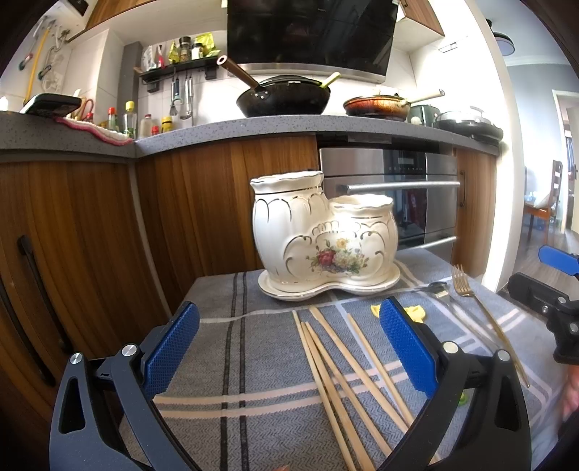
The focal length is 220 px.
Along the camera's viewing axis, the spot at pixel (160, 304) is 0.516 m out.
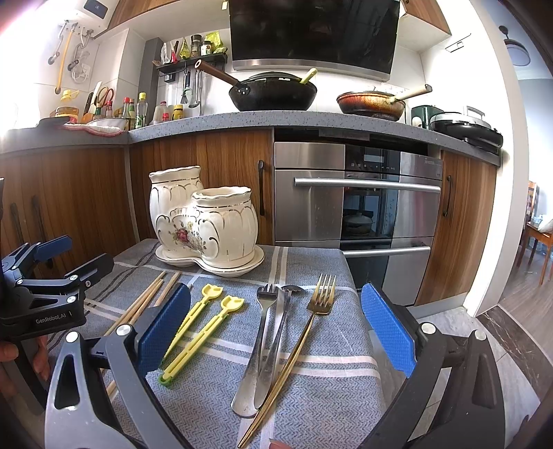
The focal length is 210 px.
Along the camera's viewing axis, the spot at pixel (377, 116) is 0.720 m out.
